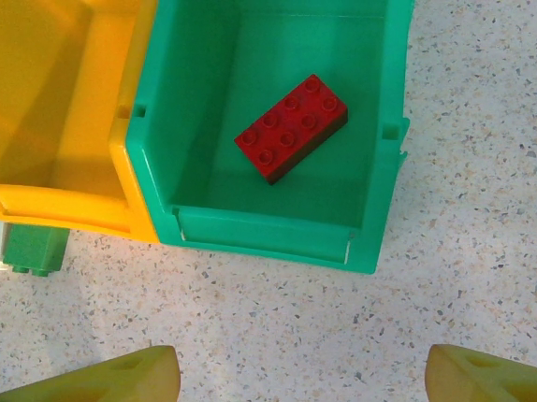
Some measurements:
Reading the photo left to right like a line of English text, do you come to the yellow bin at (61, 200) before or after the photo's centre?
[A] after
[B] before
B
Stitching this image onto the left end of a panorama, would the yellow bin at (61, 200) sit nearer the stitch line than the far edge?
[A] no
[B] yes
A
